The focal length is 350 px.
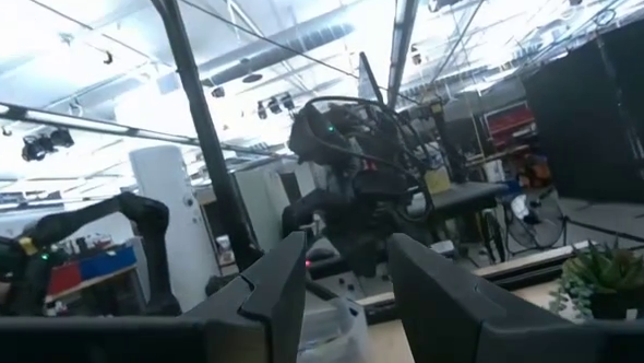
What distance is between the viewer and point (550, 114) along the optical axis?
3977 millimetres

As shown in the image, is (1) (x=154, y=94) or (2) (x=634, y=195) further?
(1) (x=154, y=94)

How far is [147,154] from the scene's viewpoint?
4047 mm

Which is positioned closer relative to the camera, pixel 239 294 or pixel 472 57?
pixel 239 294

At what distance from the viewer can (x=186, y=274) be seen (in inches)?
153.87

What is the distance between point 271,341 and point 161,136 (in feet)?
16.722

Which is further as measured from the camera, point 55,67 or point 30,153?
point 30,153

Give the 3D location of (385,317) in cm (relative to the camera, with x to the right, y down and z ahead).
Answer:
(13.7, 29.3, 76.3)

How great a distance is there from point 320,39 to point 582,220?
3281 mm

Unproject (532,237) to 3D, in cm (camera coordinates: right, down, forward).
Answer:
(191.4, 51.3, 324.0)

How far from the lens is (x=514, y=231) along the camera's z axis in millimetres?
3413

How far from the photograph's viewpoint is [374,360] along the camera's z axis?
2.006ft

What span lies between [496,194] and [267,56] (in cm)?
337.5

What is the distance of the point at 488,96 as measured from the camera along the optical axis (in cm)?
439.6

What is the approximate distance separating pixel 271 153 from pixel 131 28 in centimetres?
224.0

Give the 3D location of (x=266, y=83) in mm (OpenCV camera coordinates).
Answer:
(-724, -1279, 4648)

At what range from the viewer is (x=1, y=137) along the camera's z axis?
148.67 inches

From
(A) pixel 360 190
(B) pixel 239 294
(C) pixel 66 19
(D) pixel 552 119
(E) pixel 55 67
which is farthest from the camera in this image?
(D) pixel 552 119

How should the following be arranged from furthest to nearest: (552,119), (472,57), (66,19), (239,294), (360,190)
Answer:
(472,57)
(552,119)
(66,19)
(360,190)
(239,294)

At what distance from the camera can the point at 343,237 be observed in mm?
483

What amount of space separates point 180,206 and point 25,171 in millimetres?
2079

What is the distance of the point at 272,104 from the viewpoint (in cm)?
476.5

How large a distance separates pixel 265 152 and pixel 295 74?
1105 mm
